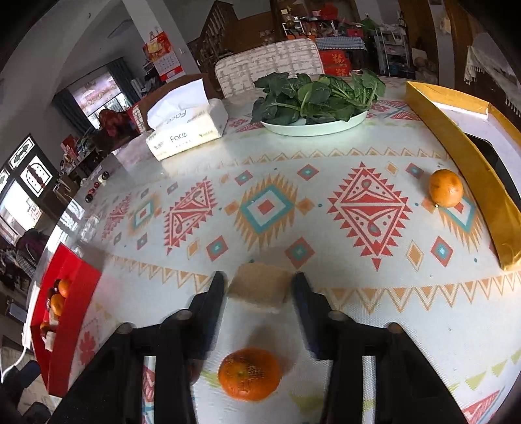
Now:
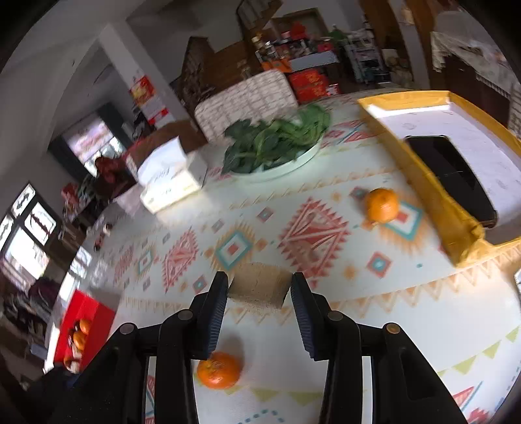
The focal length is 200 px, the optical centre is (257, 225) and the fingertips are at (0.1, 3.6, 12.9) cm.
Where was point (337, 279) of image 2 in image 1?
[402, 260]
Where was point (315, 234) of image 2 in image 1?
[373, 203]
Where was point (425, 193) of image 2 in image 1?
[477, 188]
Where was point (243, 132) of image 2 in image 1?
[281, 83]
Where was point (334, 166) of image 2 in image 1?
[384, 138]
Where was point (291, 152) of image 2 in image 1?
[344, 111]
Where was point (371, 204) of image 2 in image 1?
[440, 184]
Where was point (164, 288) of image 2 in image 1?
[165, 248]
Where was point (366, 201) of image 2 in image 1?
[428, 180]
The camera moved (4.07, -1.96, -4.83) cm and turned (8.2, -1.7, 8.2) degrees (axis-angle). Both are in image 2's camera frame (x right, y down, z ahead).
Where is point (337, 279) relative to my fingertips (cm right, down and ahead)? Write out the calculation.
Match in image 1: (402, 260)
Lens distortion: too large to triangulate
Depth by eye ≈ 15.2 cm
Right of the camera ≈ 6.6 cm
Down from the camera ≈ 4.4 cm
From the fingertips = (right, down, depth) - fingertips = (6.6, 4.4, 15.2) - (0.1, 3.6, 12.9) = (6.5, 0.8, 2.3) cm
Between the fingers? no
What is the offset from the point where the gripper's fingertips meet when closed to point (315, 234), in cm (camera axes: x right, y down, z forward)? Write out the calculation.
Match in image 1: (373, 203)
Lens distortion: too large to triangulate
Depth by eye ≈ 19.2 cm
Right of the camera = (x - centre x) · depth / focal length = (315 - 257) · 19.2 / 200 = 5.6 cm
Down from the camera = (y - centre y) · depth / focal length = (234 - 225) · 19.2 / 200 = 0.9 cm
From the fingertips = (right, down, depth) - fingertips = (5.6, 0.9, 19.2) - (0.1, 3.6, 12.9) = (5.5, -2.7, 6.3) cm
Between the fingers? no
